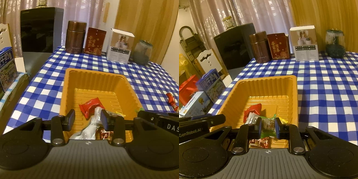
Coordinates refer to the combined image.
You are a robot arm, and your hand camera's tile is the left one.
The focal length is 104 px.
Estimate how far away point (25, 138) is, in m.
0.055
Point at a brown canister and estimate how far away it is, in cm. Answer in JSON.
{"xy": [75, 37], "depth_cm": 54.2}
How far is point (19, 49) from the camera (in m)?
1.522
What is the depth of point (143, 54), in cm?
59.2
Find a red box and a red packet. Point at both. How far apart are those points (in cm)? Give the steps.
Red box: at (95, 41), depth ≈ 56.9 cm
Red packet: at (91, 106), depth ≈ 26.3 cm
Gap in the image plane ≈ 31.7 cm
Depth gap = 56.9 - 26.3 = 30.6 cm
Straight-line distance = √(gap in the image plane² + depth gap²) = √(31.7² + 30.6²) = 44.1 cm
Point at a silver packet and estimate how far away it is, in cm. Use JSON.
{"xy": [91, 127], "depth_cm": 22.3}
